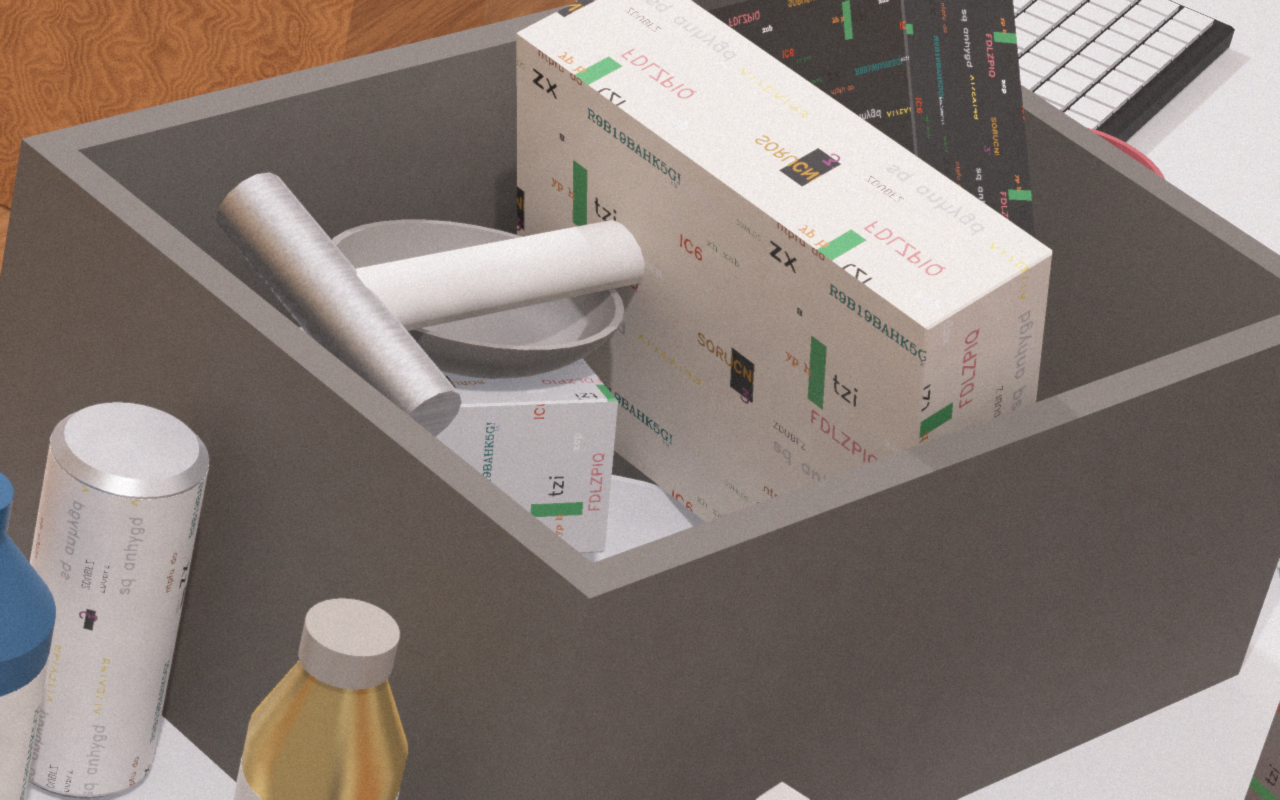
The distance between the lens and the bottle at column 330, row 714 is 1.4 m.
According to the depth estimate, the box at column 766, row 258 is 1.5 m from the camera.
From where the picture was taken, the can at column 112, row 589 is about 1.5 m away.
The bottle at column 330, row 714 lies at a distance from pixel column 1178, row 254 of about 0.5 m.
